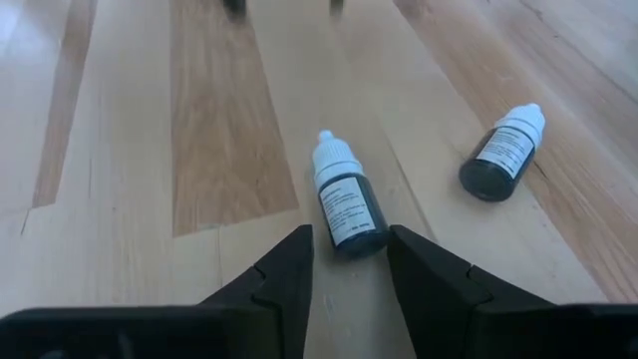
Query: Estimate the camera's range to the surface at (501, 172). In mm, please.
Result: 108 millimeters
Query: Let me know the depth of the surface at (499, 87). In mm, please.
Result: 156 millimeters
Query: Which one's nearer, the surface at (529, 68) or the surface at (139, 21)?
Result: the surface at (529, 68)
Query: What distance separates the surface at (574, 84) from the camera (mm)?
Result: 156 millimeters
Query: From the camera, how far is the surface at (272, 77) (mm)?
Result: 161 millimeters
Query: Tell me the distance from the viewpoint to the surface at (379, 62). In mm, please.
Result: 166 millimeters
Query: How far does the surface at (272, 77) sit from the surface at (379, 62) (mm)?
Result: 55 millimeters
